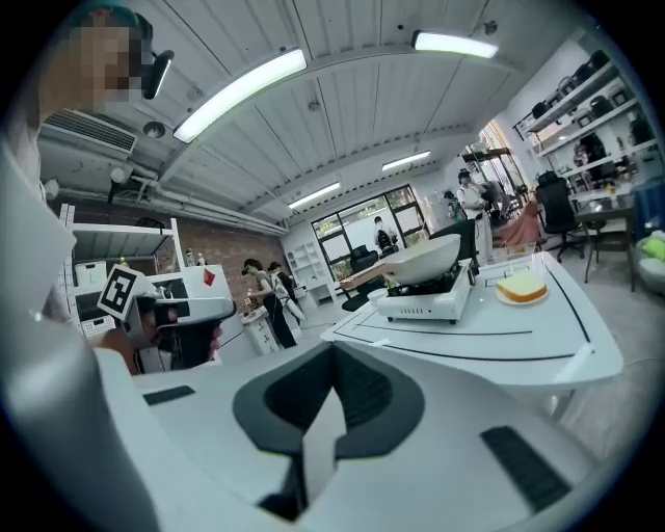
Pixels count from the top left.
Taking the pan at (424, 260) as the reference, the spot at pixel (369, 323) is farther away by 18 centimeters.
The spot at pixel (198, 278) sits 127 centimeters from the camera.
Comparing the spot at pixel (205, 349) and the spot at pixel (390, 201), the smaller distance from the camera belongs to the spot at pixel (205, 349).
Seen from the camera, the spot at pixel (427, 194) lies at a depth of 375 centimeters.
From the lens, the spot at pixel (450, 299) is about 31 centimeters away.
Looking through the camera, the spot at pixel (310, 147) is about 212 centimeters away.
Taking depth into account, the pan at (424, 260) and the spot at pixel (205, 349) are 48 centimeters apart.
